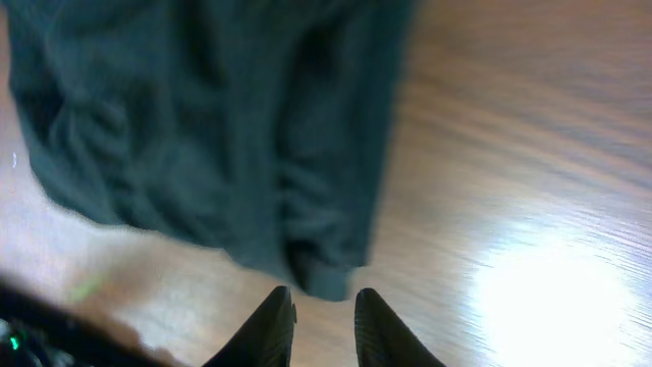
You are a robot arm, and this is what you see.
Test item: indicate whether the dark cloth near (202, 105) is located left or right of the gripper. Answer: Easy: left.
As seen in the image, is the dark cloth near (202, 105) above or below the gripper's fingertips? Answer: In the image, the dark cloth near (202, 105) is above the gripper's fingertips.
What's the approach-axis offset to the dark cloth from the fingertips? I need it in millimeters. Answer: That'd be 139 millimeters.
